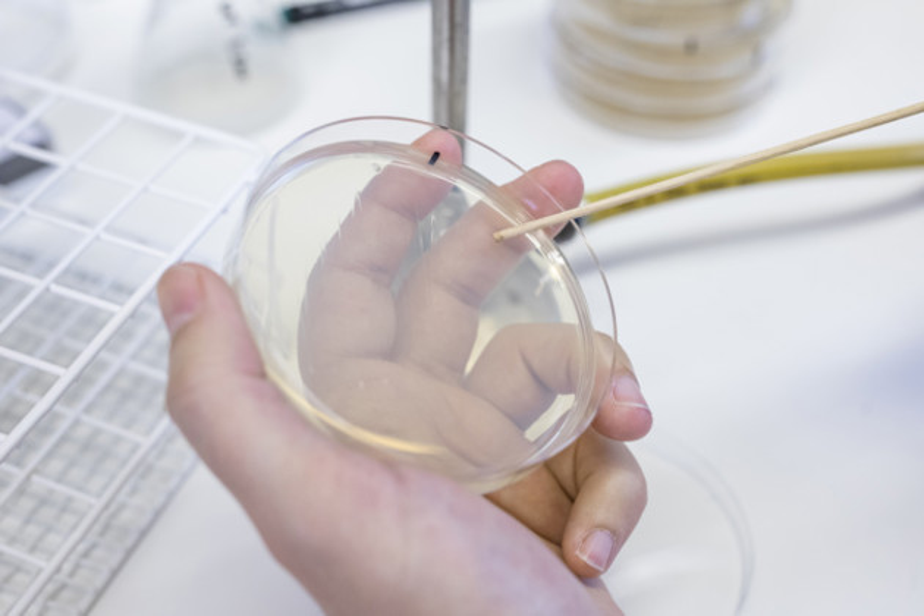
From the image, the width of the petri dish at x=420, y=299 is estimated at 8.8 centimeters.
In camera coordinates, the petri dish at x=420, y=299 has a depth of 29.9 centimeters.
